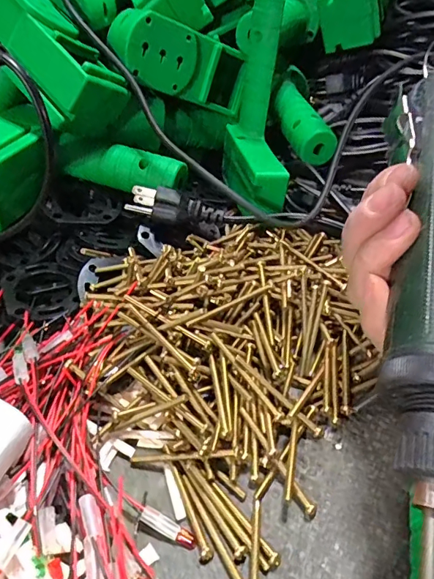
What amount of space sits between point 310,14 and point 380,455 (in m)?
0.388

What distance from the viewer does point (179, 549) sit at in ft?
0.667

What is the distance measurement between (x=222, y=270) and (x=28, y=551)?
166mm

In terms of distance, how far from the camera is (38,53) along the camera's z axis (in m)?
0.315

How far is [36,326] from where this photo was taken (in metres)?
0.277

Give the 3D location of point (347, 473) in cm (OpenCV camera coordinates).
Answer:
(6.2, 8.7, 21.9)

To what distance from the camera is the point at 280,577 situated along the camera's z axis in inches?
7.62

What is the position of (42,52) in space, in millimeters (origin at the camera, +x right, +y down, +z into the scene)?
(-120, -162, 314)

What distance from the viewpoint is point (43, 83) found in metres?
0.318

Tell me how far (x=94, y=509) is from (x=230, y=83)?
1.156 feet

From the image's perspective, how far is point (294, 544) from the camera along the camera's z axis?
0.202 metres

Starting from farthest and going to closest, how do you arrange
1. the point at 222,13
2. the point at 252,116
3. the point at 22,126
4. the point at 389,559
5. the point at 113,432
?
the point at 222,13 > the point at 252,116 > the point at 22,126 > the point at 113,432 > the point at 389,559

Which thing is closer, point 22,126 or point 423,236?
point 423,236

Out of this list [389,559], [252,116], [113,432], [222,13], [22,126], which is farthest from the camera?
[222,13]

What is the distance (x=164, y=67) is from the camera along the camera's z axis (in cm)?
35.5

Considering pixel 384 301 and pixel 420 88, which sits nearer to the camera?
pixel 384 301

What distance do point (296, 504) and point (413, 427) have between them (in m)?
0.080

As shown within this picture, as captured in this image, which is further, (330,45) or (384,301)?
(330,45)

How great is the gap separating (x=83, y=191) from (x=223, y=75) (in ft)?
0.540

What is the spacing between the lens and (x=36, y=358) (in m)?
0.250

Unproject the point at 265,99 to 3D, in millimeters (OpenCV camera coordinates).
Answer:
(38, -150, 363)

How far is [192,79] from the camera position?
371mm

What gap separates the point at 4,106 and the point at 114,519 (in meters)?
0.326
